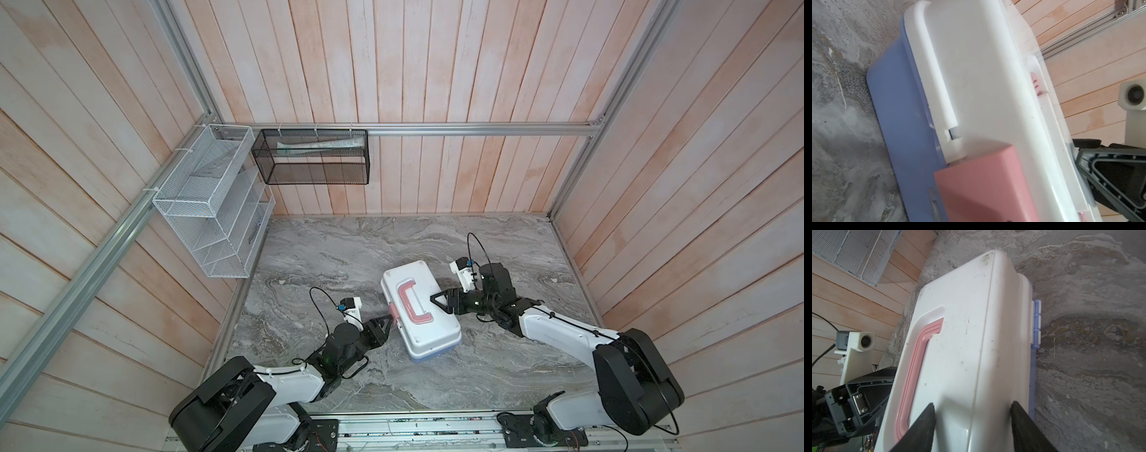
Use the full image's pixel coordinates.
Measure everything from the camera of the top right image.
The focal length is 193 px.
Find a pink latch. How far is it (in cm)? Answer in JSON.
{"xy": [985, 190], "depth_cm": 9.9}
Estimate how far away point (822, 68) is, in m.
0.149
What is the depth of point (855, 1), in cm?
19.5
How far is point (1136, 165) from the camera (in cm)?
17.6
